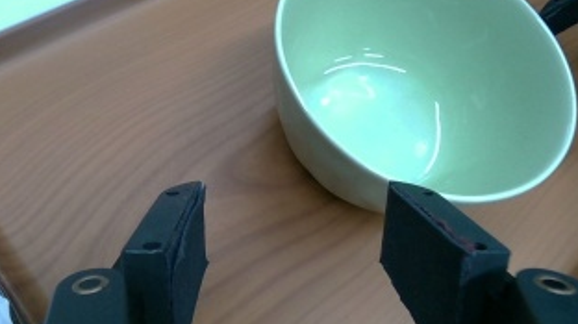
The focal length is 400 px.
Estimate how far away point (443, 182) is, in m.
0.19
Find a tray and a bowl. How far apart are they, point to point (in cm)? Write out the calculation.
Tray: pixel (104, 106), depth: about 19.2 cm
Bowl: pixel (427, 86), depth: about 21.1 cm
Offset across the image: about 16.3 cm
Depth offset = 21.1 - 19.2 = 1.9 cm
Distance = sqrt(offset across the image^2 + depth offset^2) = sqrt(16.3^2 + 1.9^2) = 16.4 cm
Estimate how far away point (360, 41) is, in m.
0.21
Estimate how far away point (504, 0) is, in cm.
17.3
